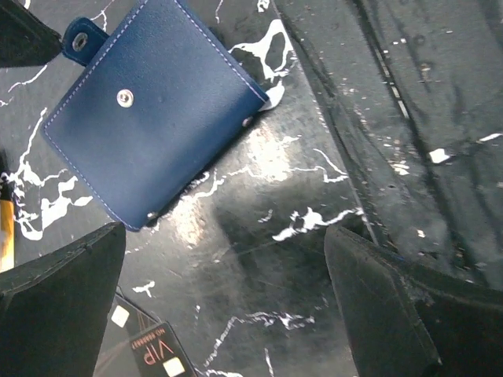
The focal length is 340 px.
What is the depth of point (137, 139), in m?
0.173
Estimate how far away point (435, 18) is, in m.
0.145
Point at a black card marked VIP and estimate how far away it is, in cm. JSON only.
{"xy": [162, 360], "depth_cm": 20.2}
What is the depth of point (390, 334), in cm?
9.2
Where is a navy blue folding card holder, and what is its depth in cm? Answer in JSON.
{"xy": [162, 100], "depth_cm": 16.6}
